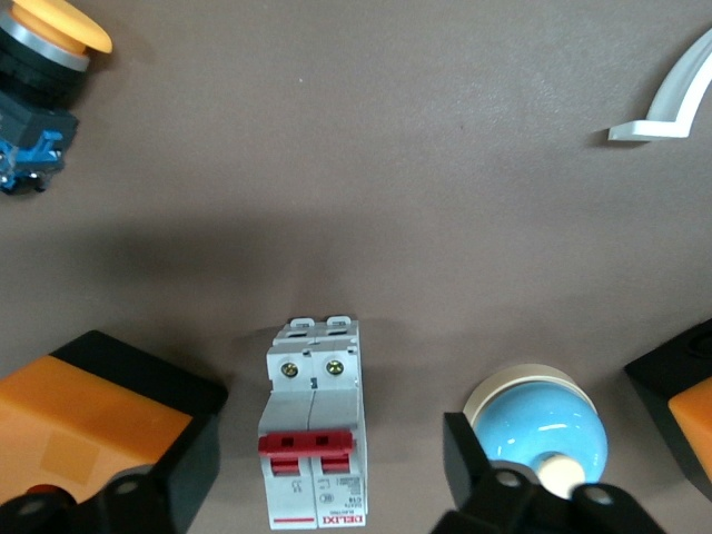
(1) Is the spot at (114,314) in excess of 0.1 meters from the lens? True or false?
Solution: true
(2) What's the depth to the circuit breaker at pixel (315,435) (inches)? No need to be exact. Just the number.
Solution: 6
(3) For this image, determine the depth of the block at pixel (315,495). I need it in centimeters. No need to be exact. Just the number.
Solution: 15
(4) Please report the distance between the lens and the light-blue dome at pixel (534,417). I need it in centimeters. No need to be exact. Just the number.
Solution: 18
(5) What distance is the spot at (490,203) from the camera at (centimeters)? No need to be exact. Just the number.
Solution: 19
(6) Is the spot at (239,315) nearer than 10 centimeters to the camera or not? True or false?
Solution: false
